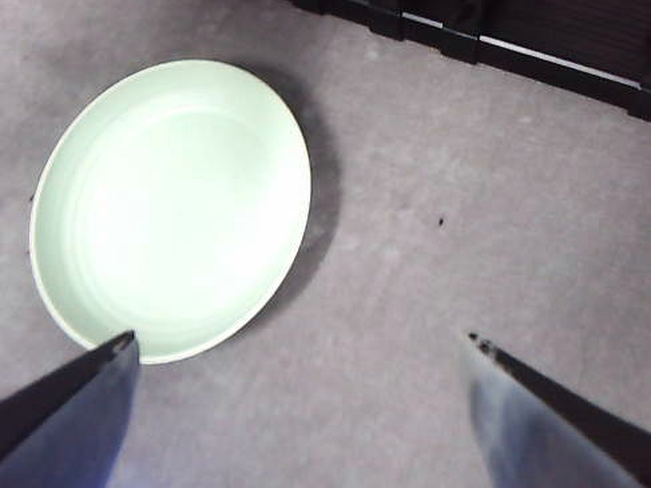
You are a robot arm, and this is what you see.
Query: How should I move, left or right, to get my gripper in line with the pale green plate located at (170, 209)?
Result: left
Query: Project the fingertip-to-pale green plate located at (170, 209) vector onto the approach axis: how long is it (centimeters)? Digits only.
Result: 28.2
